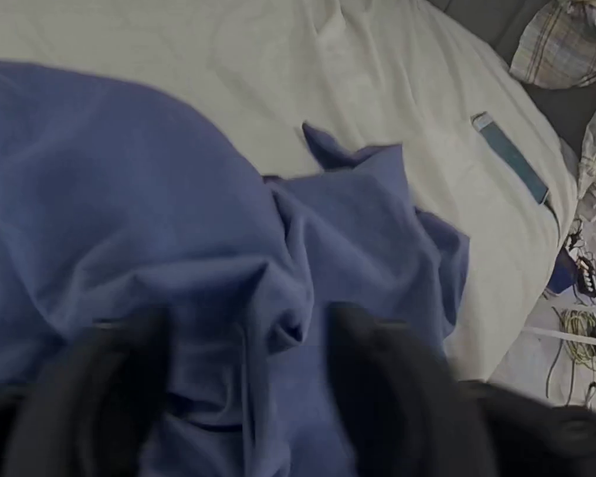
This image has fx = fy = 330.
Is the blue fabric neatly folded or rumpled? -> Rumpled
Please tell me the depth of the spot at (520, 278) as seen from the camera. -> 32.0 centimetres
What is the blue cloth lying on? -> The blue cloth is lying on a cream-coloured fabric surface.
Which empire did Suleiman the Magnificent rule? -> Suleiman the Magnificent ruled the Ottoman Empire.
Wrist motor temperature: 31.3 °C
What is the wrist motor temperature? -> 31.3 °C
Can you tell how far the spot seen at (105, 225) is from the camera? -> 13.5 centimetres
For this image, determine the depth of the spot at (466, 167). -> 37.1 centimetres
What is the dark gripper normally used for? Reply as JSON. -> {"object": "gripper", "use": "grasping and holding things"}
